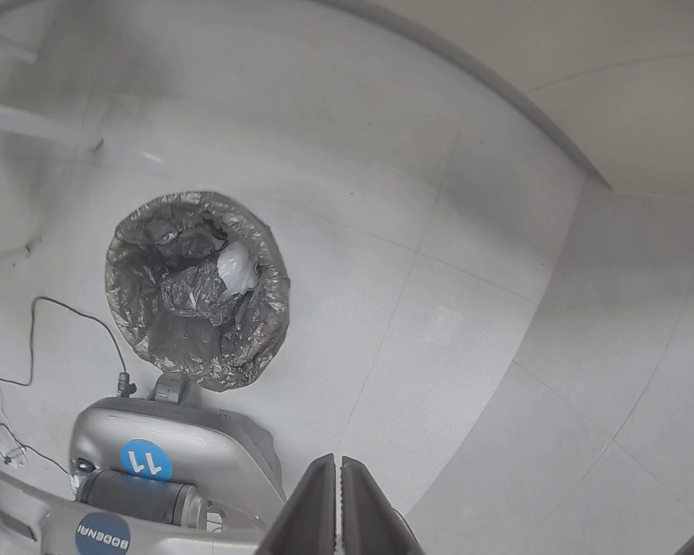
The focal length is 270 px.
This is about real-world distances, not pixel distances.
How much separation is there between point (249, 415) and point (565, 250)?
1038 millimetres

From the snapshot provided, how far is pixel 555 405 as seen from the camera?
1.895 ft

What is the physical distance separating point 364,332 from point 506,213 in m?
0.478

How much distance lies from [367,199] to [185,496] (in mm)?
640

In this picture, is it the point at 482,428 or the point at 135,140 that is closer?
the point at 135,140

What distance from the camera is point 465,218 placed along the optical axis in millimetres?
622

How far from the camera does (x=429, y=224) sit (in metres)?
0.607

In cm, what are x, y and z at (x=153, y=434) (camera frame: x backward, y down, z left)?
(-33.7, 25.3, 32.5)

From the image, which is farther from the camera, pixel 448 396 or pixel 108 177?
pixel 448 396

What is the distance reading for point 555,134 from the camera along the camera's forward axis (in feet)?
1.989

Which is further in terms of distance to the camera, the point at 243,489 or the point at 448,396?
the point at 448,396

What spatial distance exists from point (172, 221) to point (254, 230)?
0.318 feet

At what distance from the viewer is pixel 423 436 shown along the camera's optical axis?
0.768 m

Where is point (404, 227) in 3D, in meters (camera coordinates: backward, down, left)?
(-0.596, -0.111, -0.127)

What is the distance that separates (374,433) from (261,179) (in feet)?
2.418

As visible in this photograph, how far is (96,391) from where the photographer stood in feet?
1.665

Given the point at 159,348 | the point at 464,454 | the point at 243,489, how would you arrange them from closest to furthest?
the point at 159,348 < the point at 243,489 < the point at 464,454

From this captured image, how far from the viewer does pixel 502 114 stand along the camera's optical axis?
22.85 inches

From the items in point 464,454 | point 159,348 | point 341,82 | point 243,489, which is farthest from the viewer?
point 464,454

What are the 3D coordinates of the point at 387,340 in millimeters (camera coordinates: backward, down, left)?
(-655, 156, -103)

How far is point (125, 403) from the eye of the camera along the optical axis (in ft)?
1.190

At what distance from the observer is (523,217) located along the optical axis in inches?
25.90

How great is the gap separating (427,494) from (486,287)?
0.842m
